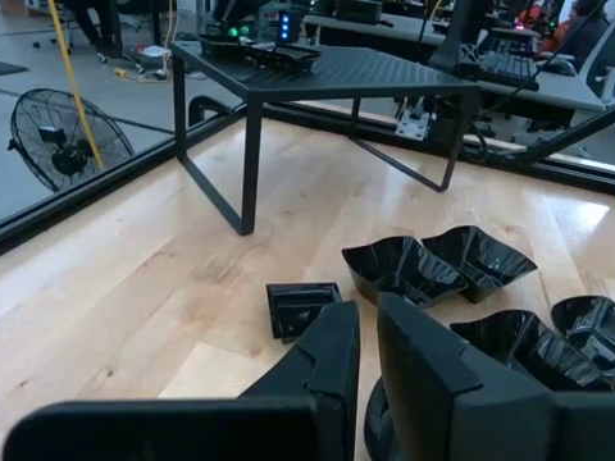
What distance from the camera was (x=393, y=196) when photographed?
580 millimetres

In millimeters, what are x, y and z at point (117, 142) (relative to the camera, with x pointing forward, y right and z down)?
(1699, -765, -354)

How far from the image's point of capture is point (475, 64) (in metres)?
0.648

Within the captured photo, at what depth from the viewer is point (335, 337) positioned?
0.256ft

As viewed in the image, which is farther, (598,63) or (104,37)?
(104,37)

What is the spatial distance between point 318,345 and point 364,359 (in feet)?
0.877

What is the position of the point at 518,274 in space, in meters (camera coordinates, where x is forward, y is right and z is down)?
(0.397, 0.207, 0.043)

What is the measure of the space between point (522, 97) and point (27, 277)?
4.075 feet

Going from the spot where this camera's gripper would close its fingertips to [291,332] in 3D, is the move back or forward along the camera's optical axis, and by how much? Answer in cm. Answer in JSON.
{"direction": "forward", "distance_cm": 22.1}

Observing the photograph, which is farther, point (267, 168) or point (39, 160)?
point (39, 160)

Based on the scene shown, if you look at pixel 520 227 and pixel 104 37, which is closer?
pixel 520 227

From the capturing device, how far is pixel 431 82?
49.9cm

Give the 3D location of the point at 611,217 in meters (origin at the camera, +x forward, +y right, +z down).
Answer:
(0.600, 0.458, -0.020)

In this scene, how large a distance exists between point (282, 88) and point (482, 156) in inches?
18.81

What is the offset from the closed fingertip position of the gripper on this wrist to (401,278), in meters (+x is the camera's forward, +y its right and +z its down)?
(0.288, 0.077, 0.026)

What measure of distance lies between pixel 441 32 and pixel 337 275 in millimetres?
863

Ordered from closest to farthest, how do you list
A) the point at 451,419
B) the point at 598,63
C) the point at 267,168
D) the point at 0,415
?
1. the point at 451,419
2. the point at 0,415
3. the point at 267,168
4. the point at 598,63

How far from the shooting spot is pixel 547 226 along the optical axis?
1.817ft

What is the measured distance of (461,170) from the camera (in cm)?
69.1

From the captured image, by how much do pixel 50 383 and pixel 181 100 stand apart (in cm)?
39.5

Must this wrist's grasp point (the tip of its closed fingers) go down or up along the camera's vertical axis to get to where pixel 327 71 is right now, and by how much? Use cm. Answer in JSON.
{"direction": "up", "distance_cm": 20.3}

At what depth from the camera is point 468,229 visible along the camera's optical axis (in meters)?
0.443

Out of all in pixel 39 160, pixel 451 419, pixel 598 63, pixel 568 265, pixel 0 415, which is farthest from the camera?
pixel 598 63

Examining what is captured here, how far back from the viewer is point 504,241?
1.666ft

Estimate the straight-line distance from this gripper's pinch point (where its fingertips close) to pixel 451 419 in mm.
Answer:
52

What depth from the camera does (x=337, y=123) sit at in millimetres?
777

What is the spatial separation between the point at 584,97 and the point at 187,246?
1.172 meters
